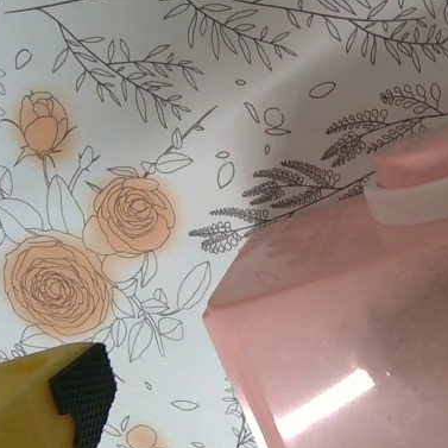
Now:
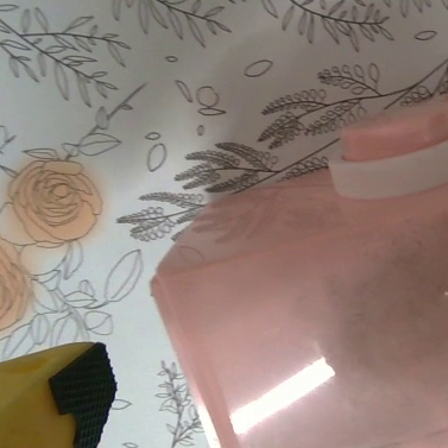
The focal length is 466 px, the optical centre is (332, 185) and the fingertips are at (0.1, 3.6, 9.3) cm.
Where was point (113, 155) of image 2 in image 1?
[186, 172]
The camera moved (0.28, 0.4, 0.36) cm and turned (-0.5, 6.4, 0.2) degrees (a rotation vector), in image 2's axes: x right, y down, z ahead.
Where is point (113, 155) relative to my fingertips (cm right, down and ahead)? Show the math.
In image 1: (186, 172)
Lens distortion: small, but there's too little parallax to triangulate reliably
Depth by eye ~ 13.5 cm
Right of the camera = (x - centre x) * depth / focal length = (113 - 332) * 13.5 / 466 = -6.3 cm
Down from the camera = (y - centre y) * depth / focal length = (155 - 185) * 13.5 / 466 = -0.9 cm
From the fingertips = (right, down, depth) - fingertips = (-6.3, -0.9, 13.5) - (0.1, 3.6, 9.3) = (-6.4, -4.5, 4.2) cm
Would closing now pinch that exact spot? no
